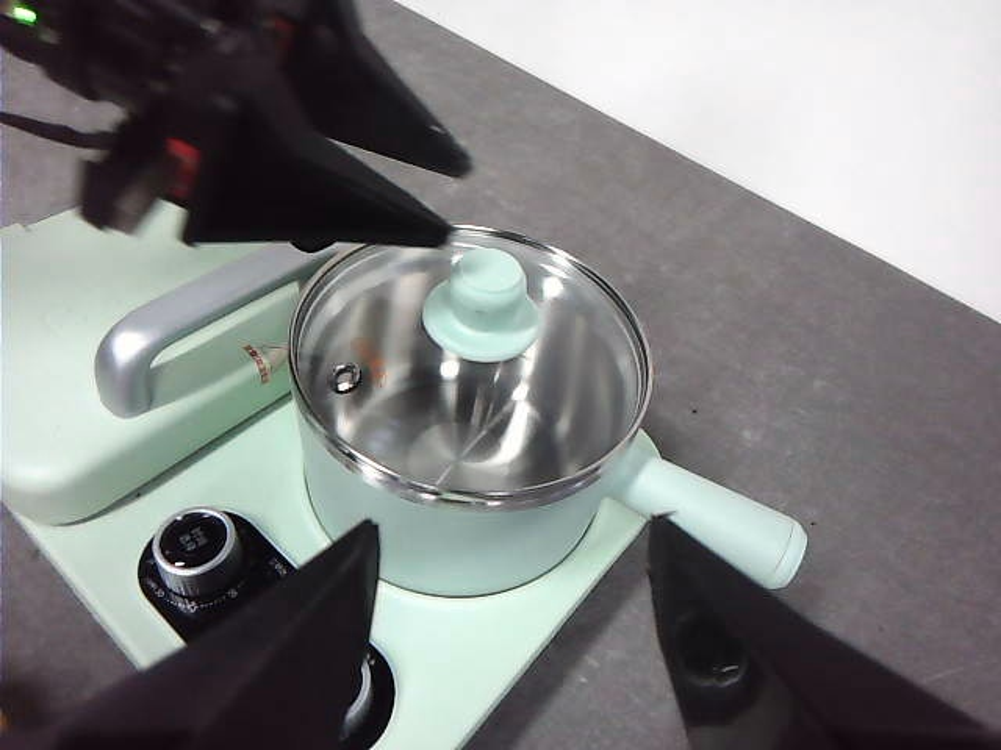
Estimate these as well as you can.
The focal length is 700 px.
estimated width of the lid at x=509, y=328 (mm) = 152
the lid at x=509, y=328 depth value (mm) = 282
